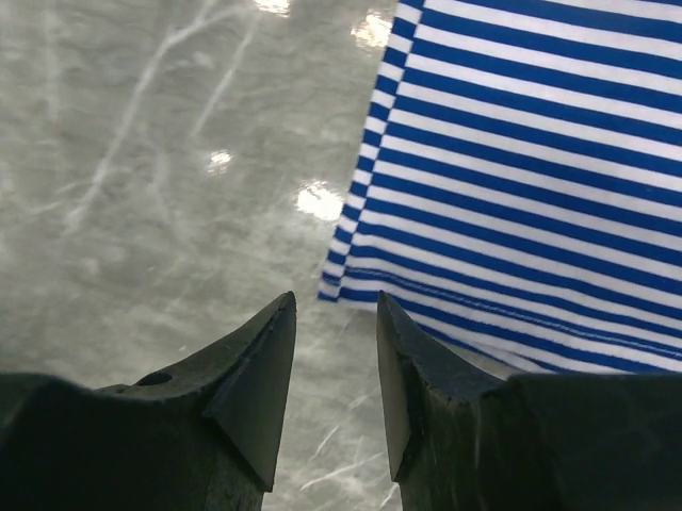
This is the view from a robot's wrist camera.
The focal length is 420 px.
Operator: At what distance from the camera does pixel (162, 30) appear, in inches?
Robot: Somewhere near 6.6 inches.
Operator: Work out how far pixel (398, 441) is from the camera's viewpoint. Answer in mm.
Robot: Roughly 89 millimeters.
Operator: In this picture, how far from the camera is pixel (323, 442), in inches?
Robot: I'd estimate 8.3 inches.
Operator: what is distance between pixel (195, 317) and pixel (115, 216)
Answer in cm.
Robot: About 6.2 centimeters.
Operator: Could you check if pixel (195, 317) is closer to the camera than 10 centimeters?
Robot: no
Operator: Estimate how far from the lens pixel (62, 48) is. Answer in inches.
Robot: I'd estimate 7.1 inches.
